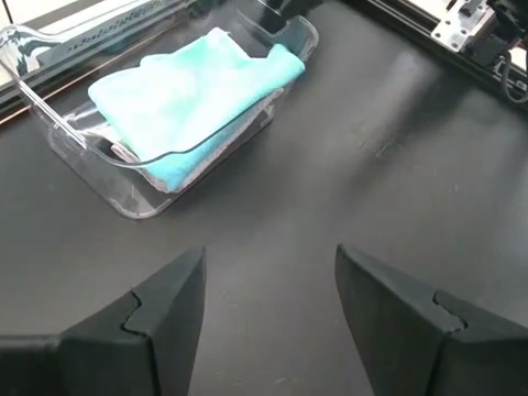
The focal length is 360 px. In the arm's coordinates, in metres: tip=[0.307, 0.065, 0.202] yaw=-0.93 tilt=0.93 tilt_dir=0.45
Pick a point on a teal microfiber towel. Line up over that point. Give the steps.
Teal microfiber towel: pixel (169, 100)
Going straight down, the gripper lands at: (192, 361)
Error right in the picture ≈ -0.045 m
Error up in the picture ≈ 0.234 m
Picture right, in the arm's axes = (cos(yaw), sin(yaw)) = (cos(-0.93), sin(-0.93)) = (0.598, -0.802)
Picture up, in the arm's axes = (-sin(yaw), cos(yaw)) = (0.802, 0.598)
Move = error right × picture right + error up × picture up = -0.045 × (0.598, -0.802) + 0.234 × (0.802, 0.598) = (0.161, 0.176) m
Target = tip + move = (0.307, 0.065) + (0.161, 0.176) = (0.468, 0.241) m
Distance to move = √(0.161² + 0.176²) = 0.239 m
Lined up before the move (within 0.02 m)? 0.239 ≥ 0.02, so no
